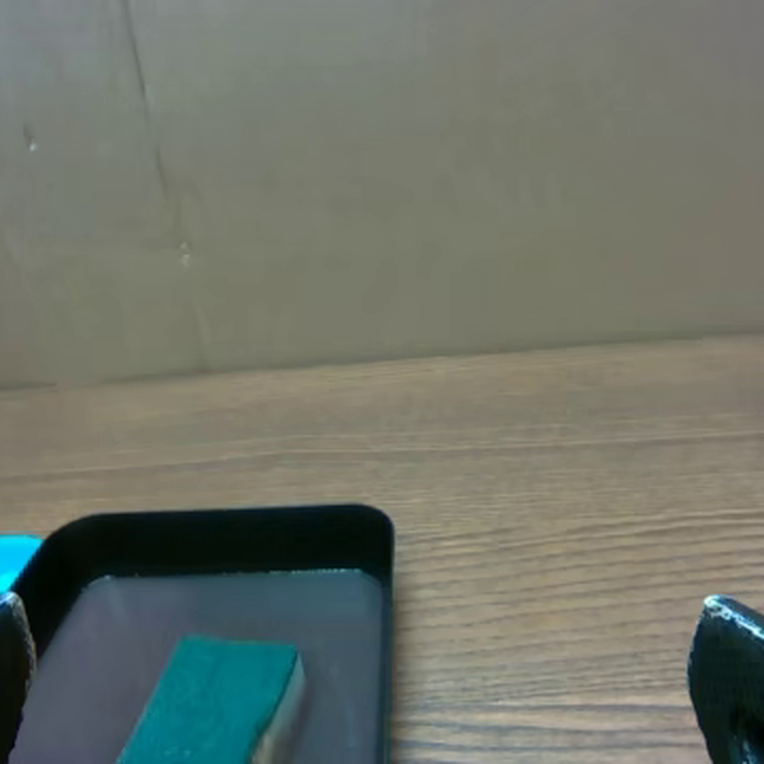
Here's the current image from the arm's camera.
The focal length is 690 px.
* **left or right from the fingertips to the green sponge:** Left.
* **tool tip to the green sponge along axis:** 12 centimeters.
* **Image up/down needed from the tool axis for the green sponge:** Down.
